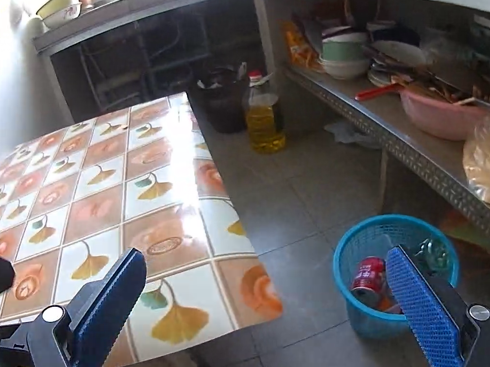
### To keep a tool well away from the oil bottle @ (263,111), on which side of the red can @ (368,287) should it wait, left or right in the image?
right

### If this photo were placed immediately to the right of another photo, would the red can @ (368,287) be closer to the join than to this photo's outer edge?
no

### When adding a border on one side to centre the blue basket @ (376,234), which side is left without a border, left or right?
left

